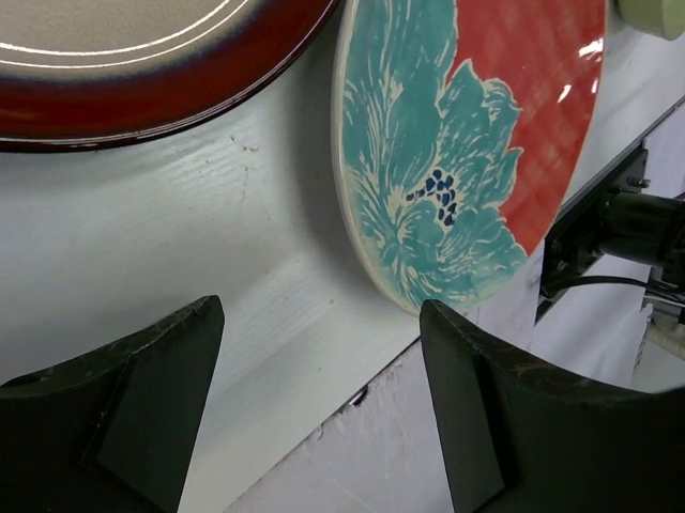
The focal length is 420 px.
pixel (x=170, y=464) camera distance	10.7 centimetres
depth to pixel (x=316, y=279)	19.7 centimetres
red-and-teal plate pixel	(x=460, y=139)
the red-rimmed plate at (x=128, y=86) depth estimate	11.3 centimetres
